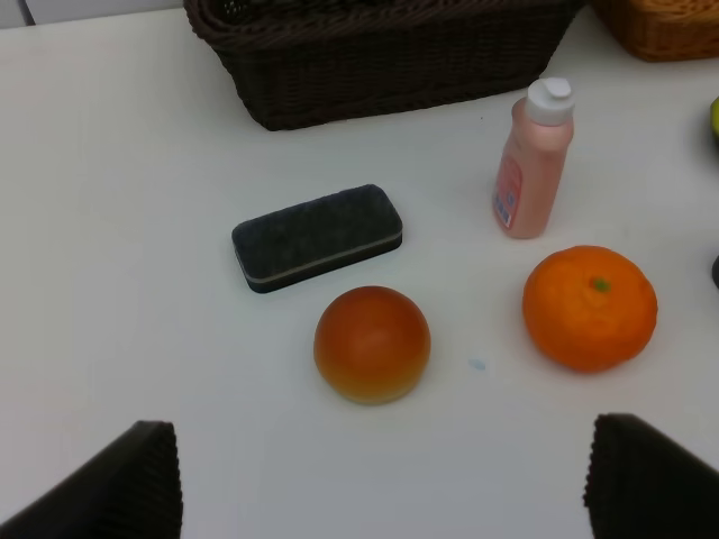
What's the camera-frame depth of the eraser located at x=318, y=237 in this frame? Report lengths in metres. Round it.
That's 0.42 metres.
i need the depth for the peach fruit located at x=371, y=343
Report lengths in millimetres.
About 338 millimetres.
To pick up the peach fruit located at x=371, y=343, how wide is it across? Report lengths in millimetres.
It's about 60 millimetres across.
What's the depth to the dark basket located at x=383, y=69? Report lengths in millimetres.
The depth is 474 millimetres.
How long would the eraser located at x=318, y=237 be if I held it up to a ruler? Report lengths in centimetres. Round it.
I make the eraser located at x=318, y=237 about 10 centimetres.
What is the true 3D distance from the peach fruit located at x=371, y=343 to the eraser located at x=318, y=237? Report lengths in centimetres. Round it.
Close to 10 centimetres.
